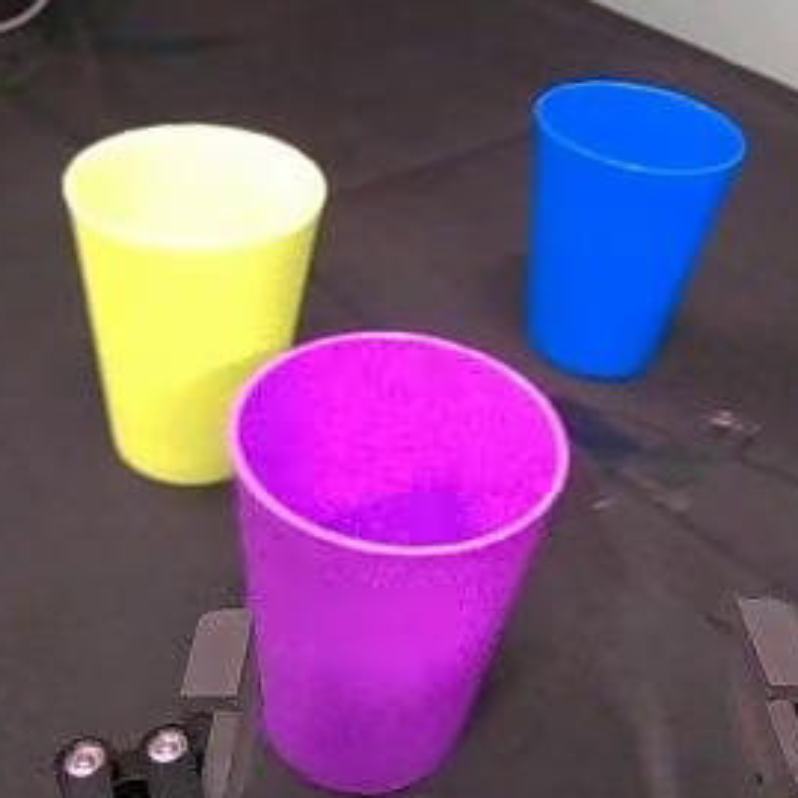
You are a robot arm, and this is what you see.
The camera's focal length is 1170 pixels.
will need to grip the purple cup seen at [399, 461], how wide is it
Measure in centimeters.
Close to 5.3 centimeters.
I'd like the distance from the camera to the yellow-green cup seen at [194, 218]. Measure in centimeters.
It's about 32.1 centimeters away.
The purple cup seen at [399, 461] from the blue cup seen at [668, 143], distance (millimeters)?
Just about 174 millimeters.
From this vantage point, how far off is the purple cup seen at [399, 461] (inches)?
Maybe 10.1 inches.
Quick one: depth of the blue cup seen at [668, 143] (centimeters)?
The camera is 38.3 centimeters from the blue cup seen at [668, 143].
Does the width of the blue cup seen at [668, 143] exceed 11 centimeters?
no
